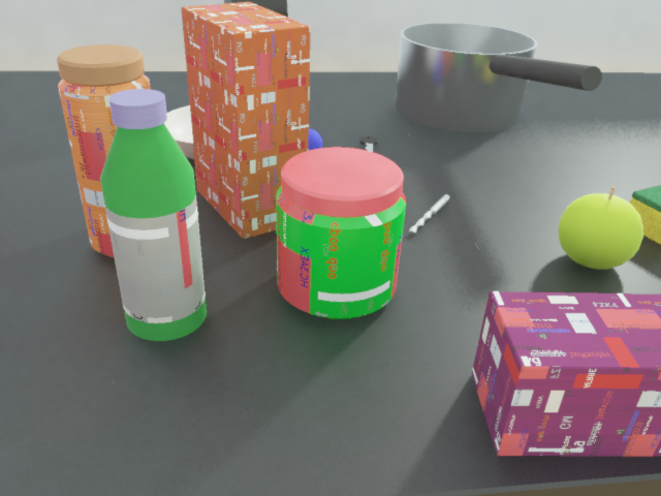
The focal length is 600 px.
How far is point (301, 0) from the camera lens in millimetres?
933

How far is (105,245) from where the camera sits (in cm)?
46.3

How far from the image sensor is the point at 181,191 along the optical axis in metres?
0.351

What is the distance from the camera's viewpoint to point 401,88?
77.2 centimetres

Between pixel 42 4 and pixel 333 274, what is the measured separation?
2.491 ft

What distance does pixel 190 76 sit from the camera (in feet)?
1.686

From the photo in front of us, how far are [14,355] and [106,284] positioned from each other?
85mm

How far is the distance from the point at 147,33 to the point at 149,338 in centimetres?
68.5

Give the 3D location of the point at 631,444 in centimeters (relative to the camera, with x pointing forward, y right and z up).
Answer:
(32.3, 16.2, -10.6)

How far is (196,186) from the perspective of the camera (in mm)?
587

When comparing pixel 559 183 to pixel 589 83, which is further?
pixel 559 183

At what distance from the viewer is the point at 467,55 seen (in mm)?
690

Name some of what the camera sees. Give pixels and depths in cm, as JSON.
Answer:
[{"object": "pot", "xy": [474, 78], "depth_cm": 70.3}, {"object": "jar", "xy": [339, 231], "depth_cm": 37.6}, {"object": "bottle", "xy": [153, 220], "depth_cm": 34.8}]

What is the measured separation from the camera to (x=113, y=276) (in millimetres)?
454

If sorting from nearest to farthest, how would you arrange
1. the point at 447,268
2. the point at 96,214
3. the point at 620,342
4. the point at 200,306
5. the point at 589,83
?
the point at 620,342, the point at 200,306, the point at 96,214, the point at 447,268, the point at 589,83

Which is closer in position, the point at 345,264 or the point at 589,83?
the point at 345,264

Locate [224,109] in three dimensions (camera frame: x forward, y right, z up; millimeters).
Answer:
(467, -82, 108)

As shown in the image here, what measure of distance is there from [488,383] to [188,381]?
0.177 m
